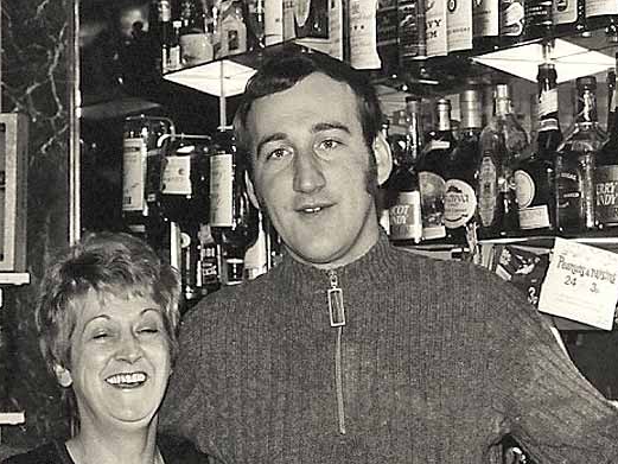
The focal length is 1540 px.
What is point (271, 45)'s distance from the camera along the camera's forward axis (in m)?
3.70

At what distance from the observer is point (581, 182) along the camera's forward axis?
9.65ft

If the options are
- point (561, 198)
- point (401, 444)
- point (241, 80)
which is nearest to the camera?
point (401, 444)

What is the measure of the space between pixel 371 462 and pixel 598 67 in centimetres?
111

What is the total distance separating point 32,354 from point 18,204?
1.62 feet

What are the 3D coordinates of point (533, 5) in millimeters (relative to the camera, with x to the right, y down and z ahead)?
(429, -434, 2942)

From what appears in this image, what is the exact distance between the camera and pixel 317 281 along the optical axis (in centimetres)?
258

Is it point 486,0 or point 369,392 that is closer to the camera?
point 369,392

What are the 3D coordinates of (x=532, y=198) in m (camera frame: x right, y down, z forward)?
(0.45, -0.07, 3.10)

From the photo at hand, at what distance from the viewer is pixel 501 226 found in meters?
3.17

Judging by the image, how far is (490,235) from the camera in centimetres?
319

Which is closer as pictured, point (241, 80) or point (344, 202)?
point (344, 202)

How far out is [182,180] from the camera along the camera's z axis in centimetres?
416

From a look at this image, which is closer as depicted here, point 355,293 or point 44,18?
point 355,293

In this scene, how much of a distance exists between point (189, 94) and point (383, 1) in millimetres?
1139

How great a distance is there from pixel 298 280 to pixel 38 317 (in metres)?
0.44

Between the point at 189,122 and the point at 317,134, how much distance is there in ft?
6.23

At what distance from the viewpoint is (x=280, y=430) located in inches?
99.3

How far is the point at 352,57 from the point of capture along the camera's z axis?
11.1ft

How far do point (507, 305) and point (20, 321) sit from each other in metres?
2.56

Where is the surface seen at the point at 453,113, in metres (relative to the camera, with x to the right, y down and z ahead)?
(0.33, -0.27, 3.53)

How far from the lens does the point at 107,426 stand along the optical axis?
2.47 metres

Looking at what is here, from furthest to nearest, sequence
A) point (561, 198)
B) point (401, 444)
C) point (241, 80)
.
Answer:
1. point (241, 80)
2. point (561, 198)
3. point (401, 444)
